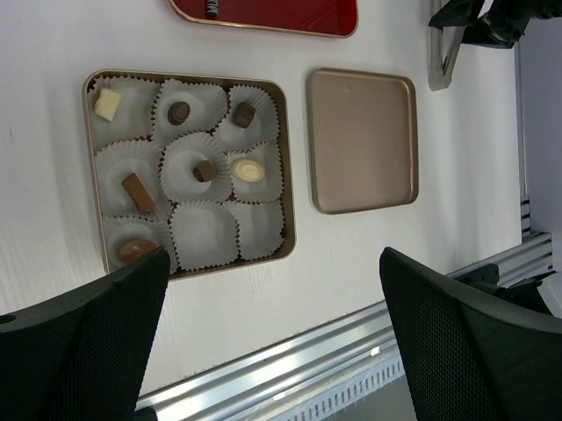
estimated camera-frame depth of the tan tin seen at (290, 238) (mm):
373
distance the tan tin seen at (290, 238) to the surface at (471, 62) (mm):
465
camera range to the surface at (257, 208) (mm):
380
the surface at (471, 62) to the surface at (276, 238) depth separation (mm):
189
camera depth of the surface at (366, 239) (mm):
485
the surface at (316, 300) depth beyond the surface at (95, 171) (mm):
156
